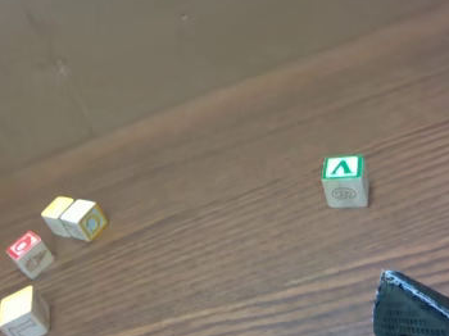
**Question:** How far left/right, up/down and in/out from the fingertips is the pale block located at x=25, y=308, in cm? Format: JSON Use signs: + is right and down and forward.
**Answer:** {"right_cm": -12.1, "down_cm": 19.5, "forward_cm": 18.0}

**Question:** How far does the TCP still need to travel forward to reach the level of the red-lettered block located at x=30, y=253, in cm? Format: JSON
**Answer:** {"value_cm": 25.7}

**Question:** Quick one: is the red-lettered block located at x=30, y=253 leftward of the tool tip? Format: JSON
**Answer:** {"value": true}

